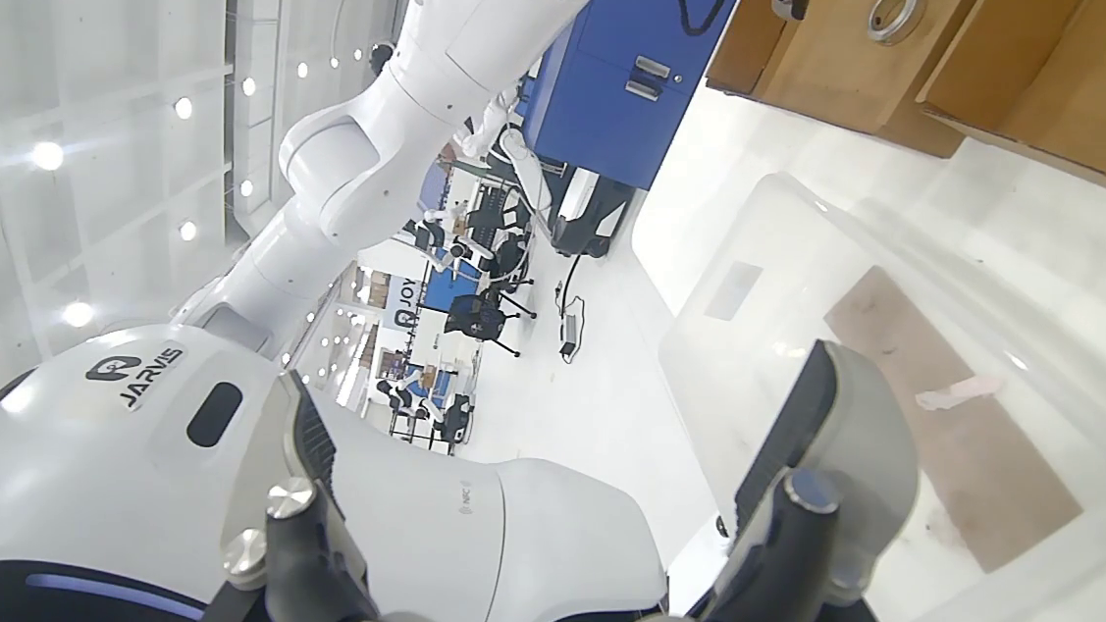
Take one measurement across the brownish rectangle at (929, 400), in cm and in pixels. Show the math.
Actual span ≈ 20.7 cm
Edges: (848, 292), (1037, 544)
Span in the image = √((1037 − 848)² + (544 − 292)²) = 315 px
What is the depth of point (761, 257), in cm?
41.1
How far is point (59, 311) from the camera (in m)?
3.23
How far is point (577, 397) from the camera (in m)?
2.70
